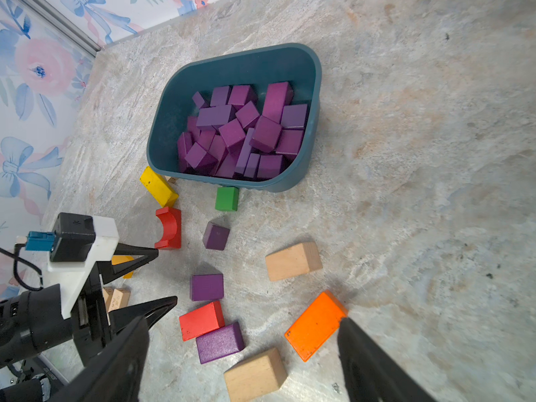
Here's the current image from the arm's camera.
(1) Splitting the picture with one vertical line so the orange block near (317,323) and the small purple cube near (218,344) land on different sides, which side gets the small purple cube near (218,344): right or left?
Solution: Left
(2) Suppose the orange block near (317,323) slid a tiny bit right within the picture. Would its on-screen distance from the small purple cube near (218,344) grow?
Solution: Yes
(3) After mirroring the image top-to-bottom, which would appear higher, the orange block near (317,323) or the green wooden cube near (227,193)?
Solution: The orange block
